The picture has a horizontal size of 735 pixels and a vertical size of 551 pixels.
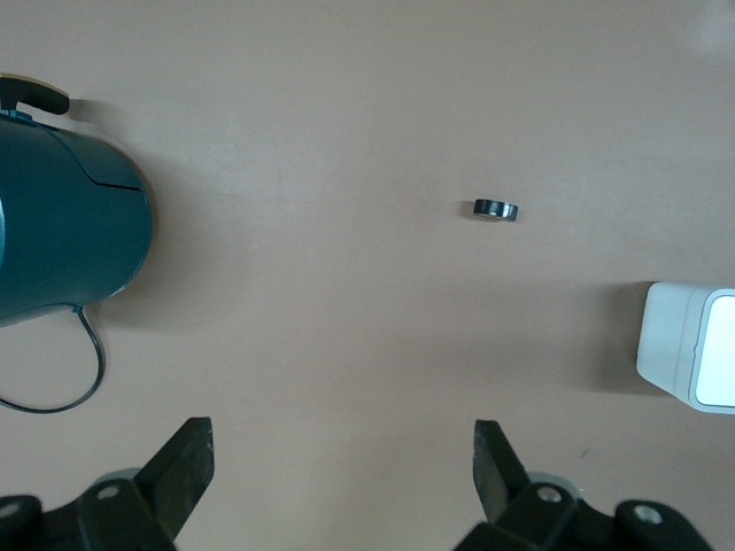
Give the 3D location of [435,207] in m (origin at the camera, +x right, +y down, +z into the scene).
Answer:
(0.089, -0.101, 0.612)

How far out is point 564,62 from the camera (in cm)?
59.0

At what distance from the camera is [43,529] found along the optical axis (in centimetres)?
9.9

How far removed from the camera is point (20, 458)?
65.0cm

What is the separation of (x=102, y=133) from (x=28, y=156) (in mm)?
210

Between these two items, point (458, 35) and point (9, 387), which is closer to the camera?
point (458, 35)

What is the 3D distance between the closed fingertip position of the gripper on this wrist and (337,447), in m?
0.521

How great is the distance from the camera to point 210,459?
0.542 feet

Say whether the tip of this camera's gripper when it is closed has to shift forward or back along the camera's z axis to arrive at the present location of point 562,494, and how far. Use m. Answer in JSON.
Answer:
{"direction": "back", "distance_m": 0.060}

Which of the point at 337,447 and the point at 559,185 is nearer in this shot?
the point at 559,185

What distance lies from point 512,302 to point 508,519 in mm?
559

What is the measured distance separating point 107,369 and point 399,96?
0.560 meters

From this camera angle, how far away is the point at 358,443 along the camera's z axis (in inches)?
25.61

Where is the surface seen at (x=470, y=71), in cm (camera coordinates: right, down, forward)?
(13.2, -27.9, 59.1)

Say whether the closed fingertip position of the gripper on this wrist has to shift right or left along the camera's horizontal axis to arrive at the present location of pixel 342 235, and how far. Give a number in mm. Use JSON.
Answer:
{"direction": "left", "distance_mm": 29}

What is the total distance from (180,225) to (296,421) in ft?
1.059

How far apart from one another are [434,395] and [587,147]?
40.5 centimetres

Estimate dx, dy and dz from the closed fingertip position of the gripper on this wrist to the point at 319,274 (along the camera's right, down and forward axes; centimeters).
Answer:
(-6.1, -7.0, 45.7)

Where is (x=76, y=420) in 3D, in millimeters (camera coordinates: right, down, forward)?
(-430, 205, 644)

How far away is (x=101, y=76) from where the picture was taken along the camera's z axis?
1.926 ft

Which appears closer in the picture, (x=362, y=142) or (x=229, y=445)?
(x=362, y=142)

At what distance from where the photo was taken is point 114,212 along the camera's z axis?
1.691ft

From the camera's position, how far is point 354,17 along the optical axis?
0.581m

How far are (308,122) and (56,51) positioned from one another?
1.124ft

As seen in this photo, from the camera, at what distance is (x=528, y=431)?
650mm
